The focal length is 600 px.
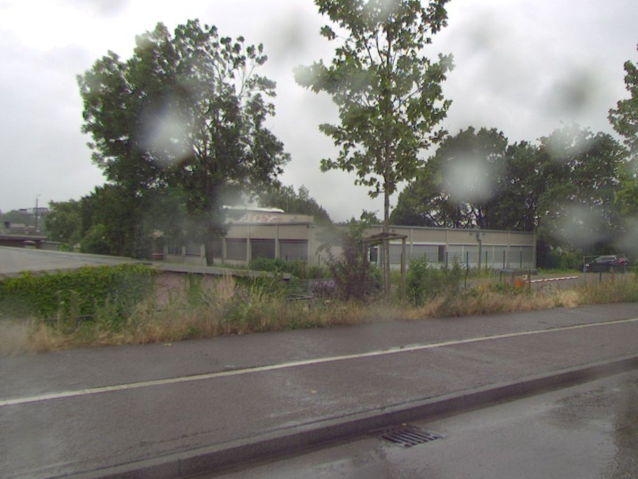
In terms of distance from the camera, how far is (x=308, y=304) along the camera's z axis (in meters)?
10.1

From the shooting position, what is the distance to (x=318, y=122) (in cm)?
1321

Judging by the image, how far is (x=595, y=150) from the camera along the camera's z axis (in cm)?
6246

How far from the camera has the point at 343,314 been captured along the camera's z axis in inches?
409

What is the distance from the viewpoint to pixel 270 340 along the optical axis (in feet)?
27.7

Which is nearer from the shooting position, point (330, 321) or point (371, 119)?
point (330, 321)

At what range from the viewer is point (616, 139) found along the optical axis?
204 ft

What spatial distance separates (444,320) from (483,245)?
50511mm

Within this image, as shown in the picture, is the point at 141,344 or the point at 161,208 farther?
the point at 161,208

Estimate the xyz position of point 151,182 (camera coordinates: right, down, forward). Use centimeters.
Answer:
(-951, -313, 3564)

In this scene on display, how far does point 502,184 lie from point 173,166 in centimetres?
4707

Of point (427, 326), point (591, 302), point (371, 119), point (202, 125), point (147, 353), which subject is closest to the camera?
point (147, 353)

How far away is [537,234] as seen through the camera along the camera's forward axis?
59.9m

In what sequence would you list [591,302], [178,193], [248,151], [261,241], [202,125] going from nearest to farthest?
[591,302]
[178,193]
[202,125]
[248,151]
[261,241]

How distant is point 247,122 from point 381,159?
2744 cm

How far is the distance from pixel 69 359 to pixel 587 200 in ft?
241

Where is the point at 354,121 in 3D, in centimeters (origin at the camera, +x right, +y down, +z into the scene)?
(71, -223, 1192)

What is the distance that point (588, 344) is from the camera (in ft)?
29.1

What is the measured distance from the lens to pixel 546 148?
2561 inches

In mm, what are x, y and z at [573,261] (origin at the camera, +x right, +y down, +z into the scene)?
(24865, 2028, 57046)

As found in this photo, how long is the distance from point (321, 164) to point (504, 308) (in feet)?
16.3

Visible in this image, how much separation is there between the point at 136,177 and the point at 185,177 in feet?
8.82

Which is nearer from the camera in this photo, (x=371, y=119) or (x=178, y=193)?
(x=371, y=119)
